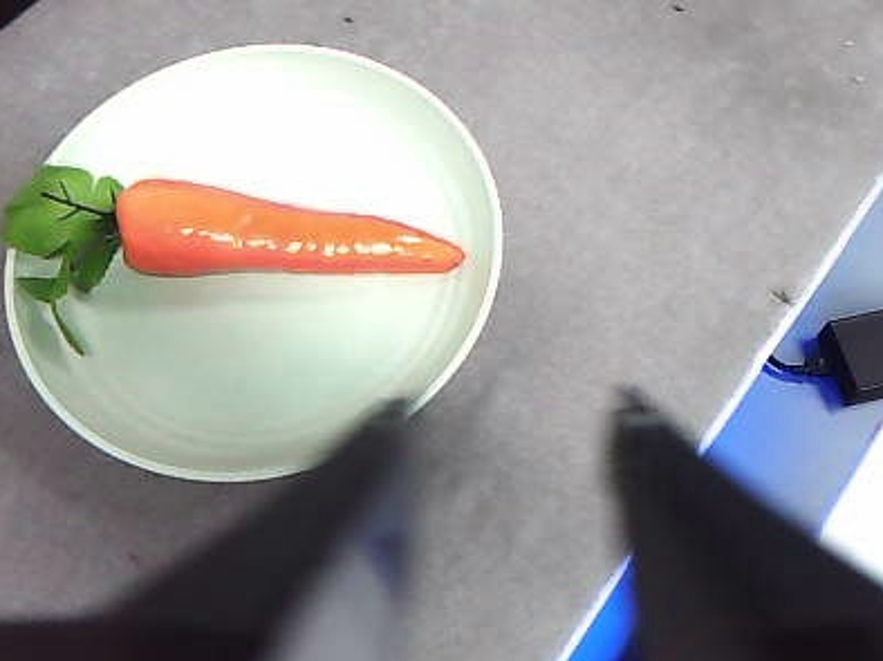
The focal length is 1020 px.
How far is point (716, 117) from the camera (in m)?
0.48
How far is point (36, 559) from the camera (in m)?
0.39
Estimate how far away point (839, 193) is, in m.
0.46
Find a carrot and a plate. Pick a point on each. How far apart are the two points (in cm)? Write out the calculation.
Carrot: pixel (180, 227), depth ≈ 40.7 cm
Plate: pixel (216, 377), depth ≈ 41.0 cm
Offset across the image ≈ 6.2 cm
Depth offset = 41.0 - 40.7 = 0.3 cm
Straight-line distance = √(offset across the image² + depth offset²) = √(6.2² + 0.3²) = 6.2 cm
